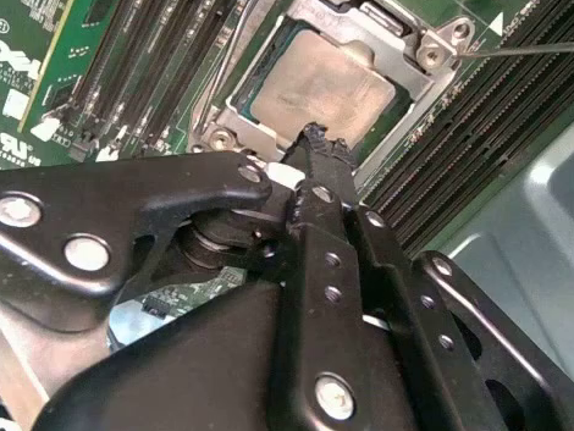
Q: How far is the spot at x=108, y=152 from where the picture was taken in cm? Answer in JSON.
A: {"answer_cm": 18.0}
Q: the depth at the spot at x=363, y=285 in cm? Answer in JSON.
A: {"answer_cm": 10.8}
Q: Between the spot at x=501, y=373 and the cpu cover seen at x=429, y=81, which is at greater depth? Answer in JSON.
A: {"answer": "cpu cover seen at x=429, y=81"}
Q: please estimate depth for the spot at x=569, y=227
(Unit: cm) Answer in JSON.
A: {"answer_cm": 17.5}
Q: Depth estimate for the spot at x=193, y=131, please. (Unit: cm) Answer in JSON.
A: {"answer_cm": 19.1}
